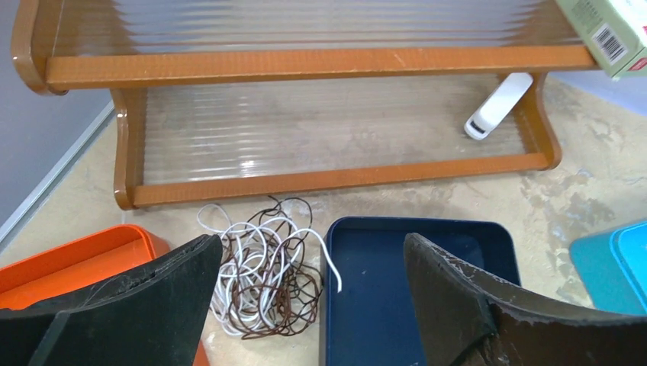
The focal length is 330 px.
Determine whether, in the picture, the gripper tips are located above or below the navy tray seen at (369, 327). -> The gripper tips appear above the navy tray seen at (369, 327) in the picture.
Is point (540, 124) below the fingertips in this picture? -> No.
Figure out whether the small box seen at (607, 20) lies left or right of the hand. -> Confirmed: right.
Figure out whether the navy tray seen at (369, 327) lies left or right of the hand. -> Confirmed: right.
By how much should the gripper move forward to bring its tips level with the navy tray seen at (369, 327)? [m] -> About 0.035 meters.
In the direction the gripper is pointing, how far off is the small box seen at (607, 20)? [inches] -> Around 7.4 inches to go.
